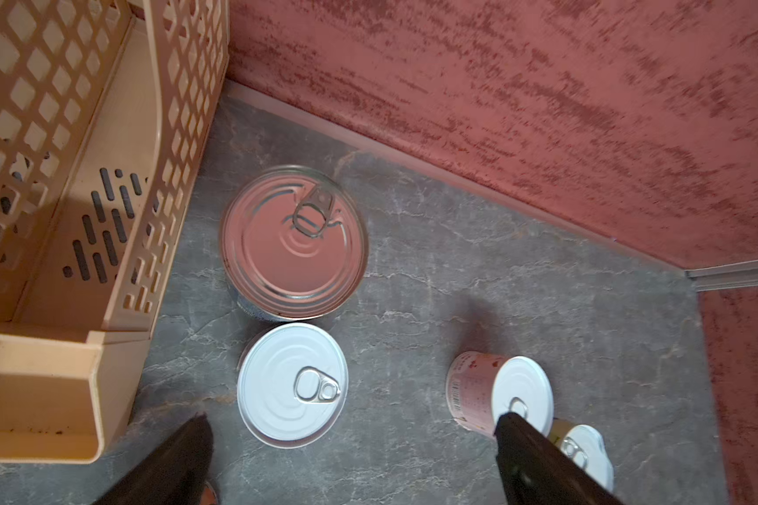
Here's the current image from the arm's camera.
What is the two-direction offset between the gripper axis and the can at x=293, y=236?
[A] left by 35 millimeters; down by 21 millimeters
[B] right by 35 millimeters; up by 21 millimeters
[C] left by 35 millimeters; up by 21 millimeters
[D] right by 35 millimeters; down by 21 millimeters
C

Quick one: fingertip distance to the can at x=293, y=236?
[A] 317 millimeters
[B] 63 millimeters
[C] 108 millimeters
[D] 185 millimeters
C

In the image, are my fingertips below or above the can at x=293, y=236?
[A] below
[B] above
A

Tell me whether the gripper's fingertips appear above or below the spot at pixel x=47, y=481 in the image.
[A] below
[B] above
B

